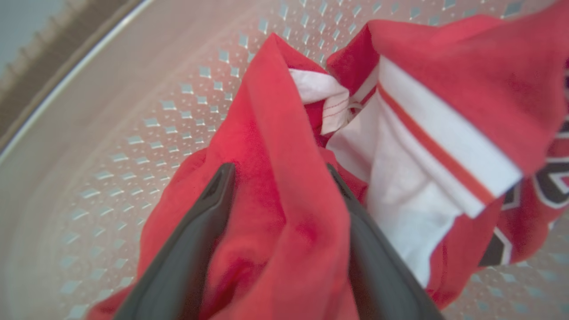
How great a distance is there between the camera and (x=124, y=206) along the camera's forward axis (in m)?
0.129

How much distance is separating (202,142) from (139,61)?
7.1 centimetres

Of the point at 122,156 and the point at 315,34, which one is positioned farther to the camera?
the point at 315,34

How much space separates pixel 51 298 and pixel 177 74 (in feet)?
0.394

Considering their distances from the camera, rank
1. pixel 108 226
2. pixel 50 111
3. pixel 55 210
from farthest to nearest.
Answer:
pixel 108 226 > pixel 55 210 > pixel 50 111

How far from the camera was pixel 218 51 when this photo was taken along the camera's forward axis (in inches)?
4.11

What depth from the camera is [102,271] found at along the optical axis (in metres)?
0.118

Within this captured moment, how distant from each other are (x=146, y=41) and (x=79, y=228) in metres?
0.101

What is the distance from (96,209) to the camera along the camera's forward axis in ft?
0.369

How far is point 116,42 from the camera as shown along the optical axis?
0.242ft

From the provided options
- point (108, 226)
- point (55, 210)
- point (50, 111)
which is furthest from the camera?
point (108, 226)

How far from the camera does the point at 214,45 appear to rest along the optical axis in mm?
101

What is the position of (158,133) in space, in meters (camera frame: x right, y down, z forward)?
(-0.068, -0.011, 0.116)

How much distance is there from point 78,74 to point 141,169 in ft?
0.213

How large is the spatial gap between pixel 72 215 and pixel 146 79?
0.079 m

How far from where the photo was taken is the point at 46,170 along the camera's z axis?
8.3cm

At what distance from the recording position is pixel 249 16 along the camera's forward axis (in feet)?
0.330

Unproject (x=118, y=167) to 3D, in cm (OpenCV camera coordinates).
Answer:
(-8.7, 0.7, 11.0)

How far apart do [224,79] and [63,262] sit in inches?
4.87

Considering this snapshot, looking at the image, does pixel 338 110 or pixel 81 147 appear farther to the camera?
pixel 338 110

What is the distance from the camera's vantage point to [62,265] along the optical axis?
0.100 meters

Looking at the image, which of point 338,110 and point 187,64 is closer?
point 187,64

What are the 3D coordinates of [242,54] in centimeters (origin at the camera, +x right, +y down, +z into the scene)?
(-2.3, -5.3, 11.5)
